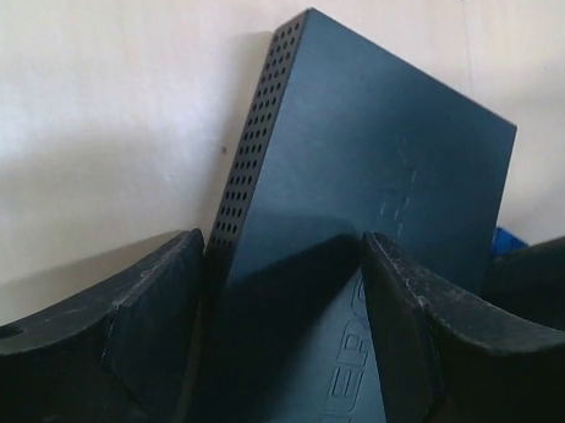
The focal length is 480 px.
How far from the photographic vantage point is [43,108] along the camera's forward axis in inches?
5.25

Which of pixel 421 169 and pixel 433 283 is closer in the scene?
pixel 433 283

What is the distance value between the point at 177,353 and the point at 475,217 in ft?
0.360

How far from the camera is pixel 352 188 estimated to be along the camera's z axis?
14.5 centimetres

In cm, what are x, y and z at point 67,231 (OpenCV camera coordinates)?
(-6.1, 0.6, 13.8)

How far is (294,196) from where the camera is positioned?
0.450 feet

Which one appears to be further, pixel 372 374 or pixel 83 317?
pixel 372 374

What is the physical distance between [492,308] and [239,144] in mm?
94

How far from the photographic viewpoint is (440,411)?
0.070 meters

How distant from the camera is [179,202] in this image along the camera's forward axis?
5.94 inches

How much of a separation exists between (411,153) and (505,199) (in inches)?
3.40

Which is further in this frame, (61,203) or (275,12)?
(275,12)

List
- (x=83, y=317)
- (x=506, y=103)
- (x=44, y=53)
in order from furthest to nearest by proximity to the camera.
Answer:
(x=506, y=103) > (x=44, y=53) > (x=83, y=317)

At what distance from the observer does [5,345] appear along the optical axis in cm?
6.5

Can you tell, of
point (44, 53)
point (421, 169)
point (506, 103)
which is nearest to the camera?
point (44, 53)

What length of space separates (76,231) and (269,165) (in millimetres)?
59

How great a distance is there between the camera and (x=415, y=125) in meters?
0.154

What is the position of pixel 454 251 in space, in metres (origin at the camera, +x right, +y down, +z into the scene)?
(0.060, 0.014, 0.165)

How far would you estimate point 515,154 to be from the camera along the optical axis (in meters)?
0.216

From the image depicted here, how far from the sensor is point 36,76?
132 mm

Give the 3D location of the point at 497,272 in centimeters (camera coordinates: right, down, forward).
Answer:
(7.9, 2.2, 17.5)

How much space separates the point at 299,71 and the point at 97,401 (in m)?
0.098

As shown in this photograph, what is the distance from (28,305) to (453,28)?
0.187 m
